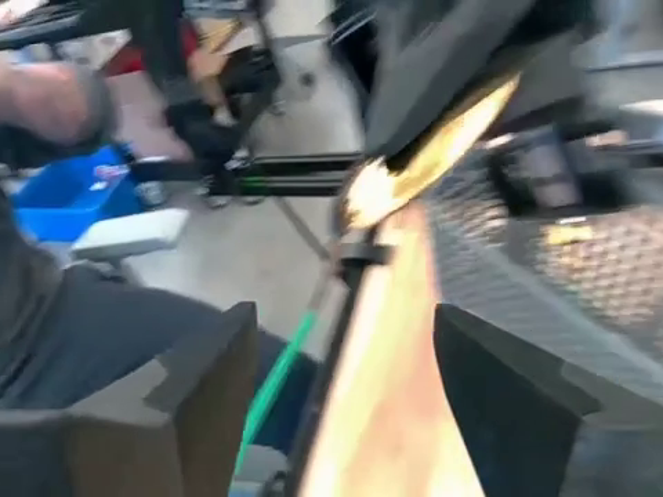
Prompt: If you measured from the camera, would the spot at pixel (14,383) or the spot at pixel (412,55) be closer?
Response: The spot at pixel (412,55).

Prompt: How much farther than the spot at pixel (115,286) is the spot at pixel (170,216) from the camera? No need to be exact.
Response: 124 millimetres.

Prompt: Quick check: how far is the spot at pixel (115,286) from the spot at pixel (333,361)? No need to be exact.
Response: 449 millimetres.

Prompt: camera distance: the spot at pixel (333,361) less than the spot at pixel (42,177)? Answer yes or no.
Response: Yes.

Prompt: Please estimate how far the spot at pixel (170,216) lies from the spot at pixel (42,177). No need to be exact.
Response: 1636 millimetres.

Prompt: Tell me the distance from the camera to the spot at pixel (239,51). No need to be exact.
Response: 2058 millimetres.

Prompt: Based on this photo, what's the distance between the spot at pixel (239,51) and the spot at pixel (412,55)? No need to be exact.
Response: 2162 millimetres.

